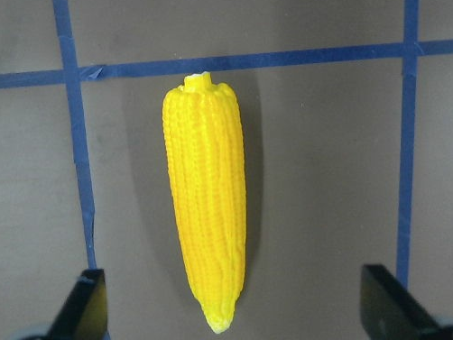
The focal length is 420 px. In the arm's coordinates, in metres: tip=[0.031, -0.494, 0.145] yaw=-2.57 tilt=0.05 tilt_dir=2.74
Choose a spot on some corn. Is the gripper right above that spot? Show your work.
Corn: pixel (202, 125)
Where the gripper would land: (214, 191)
Offset right in the picture ~ -0.007 m
Offset up in the picture ~ 0.043 m
Picture right, in the arm's axes = (cos(yaw), sin(yaw)) = (cos(-2.57), sin(-2.57)) = (-0.841, -0.541)
Picture up, in the arm's axes = (-sin(yaw), cos(yaw)) = (0.541, -0.841)
Move = offset right * picture right + offset up * picture up = -0.007 * (-0.841, -0.541) + 0.043 * (0.541, -0.841) = (0.029, -0.032) m
Goal = tip + move = (0.031, -0.494) + (0.029, -0.032) = (0.060, -0.526) m
Length of the move = sqrt(0.029**2 + (-0.032)**2) = 0.043 m
Lined up (within 0.02 m)? 0.043 >= 0.02, so no
